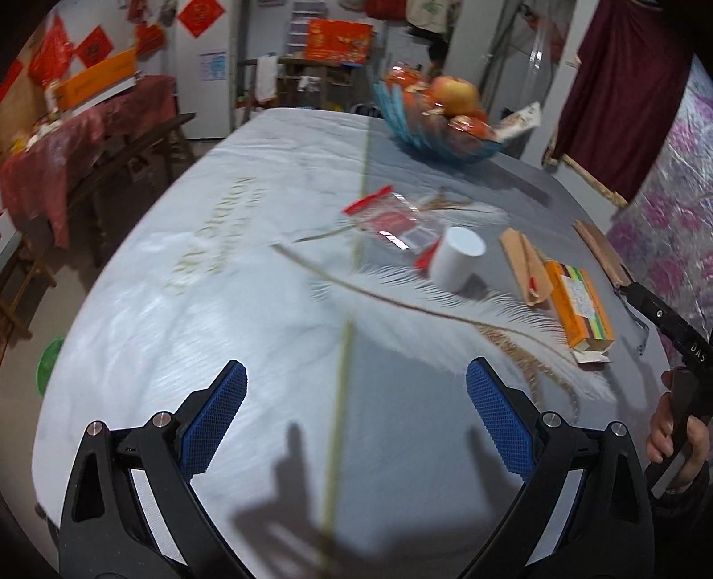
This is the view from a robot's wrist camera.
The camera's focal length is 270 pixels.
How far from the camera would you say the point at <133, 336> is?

15.3 cm or so.

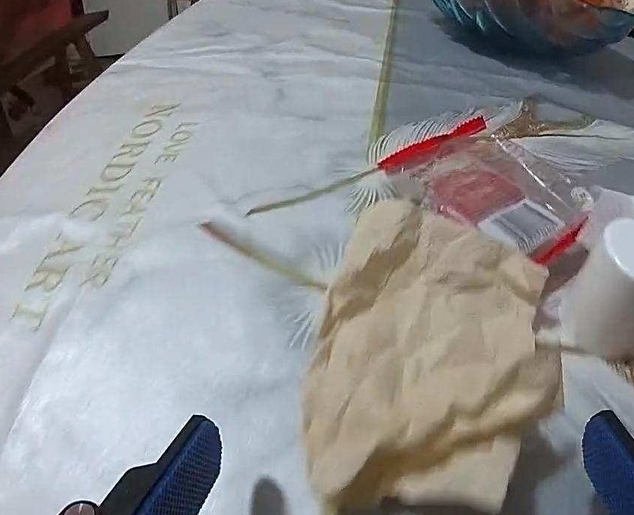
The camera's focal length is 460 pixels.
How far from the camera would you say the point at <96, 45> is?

212.1 cm or so.

